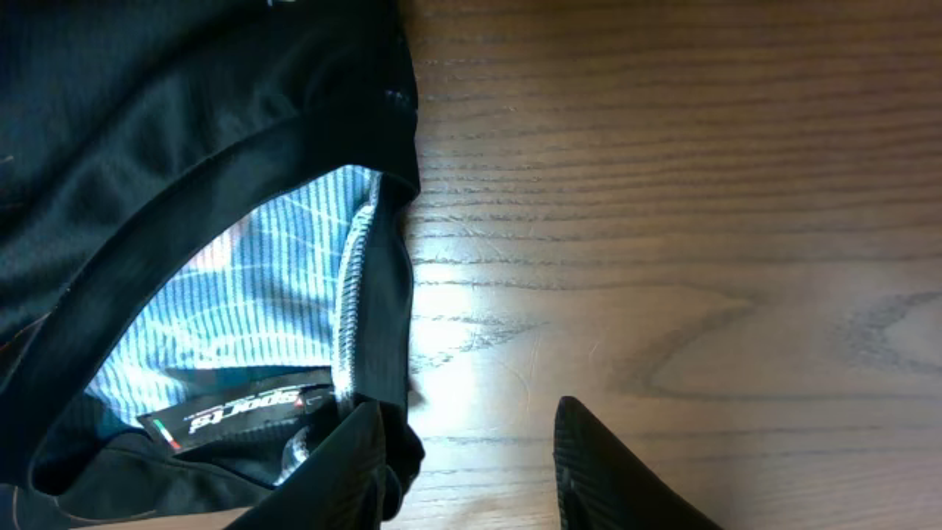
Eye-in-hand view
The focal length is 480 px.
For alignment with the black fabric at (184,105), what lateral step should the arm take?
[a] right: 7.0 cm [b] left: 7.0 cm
[b] left: 7.0 cm
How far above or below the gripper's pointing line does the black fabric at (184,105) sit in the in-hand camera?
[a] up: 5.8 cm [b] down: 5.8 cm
[a] up: 5.8 cm
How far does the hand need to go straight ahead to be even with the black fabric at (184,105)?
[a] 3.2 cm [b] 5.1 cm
[b] 5.1 cm
